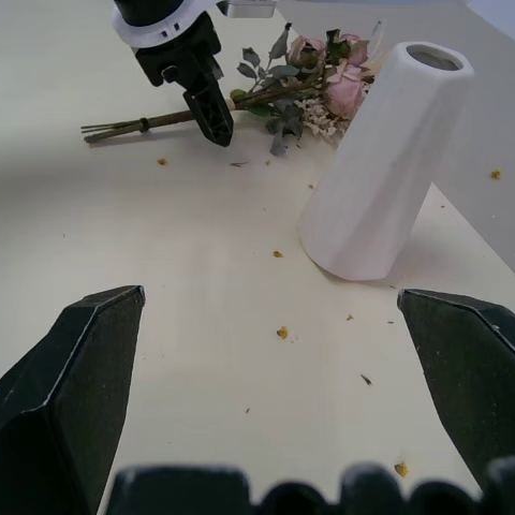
teleop here, will the cone vase fit between the pads at 37 millimetres open? Yes or no?

No

What's the overall length of the cone vase (millimetres)? A rough figure will do. Spell it out.

One hundred fifty-two millimetres

Given the cone vase and the roses, return the one farther from the camera.

The roses

